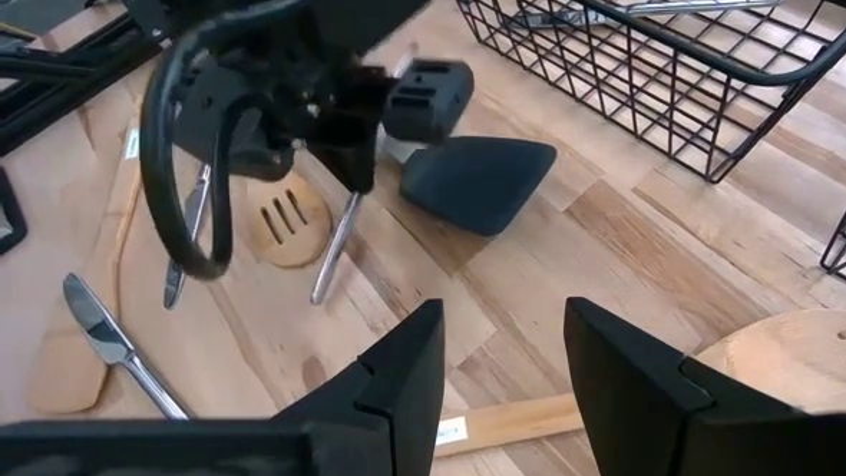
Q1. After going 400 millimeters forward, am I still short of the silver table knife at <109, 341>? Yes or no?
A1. No.

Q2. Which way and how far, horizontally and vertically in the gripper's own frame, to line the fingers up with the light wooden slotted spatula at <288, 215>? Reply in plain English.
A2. The sideways and vertical offset from the gripper's axis to the light wooden slotted spatula at <288, 215> is 15.1 centimeters left and 5.8 centimeters down.

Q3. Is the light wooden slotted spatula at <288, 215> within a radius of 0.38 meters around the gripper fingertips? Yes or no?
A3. Yes.

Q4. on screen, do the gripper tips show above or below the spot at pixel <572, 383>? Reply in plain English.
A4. The gripper tips appear above the spot at pixel <572, 383> in the picture.

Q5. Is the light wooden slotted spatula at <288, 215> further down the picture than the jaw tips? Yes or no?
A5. No.

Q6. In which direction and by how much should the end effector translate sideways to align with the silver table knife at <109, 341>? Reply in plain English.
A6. The left/right displacement of the silver table knife at <109, 341> relative to the tool tip is 27.5 centimeters left.

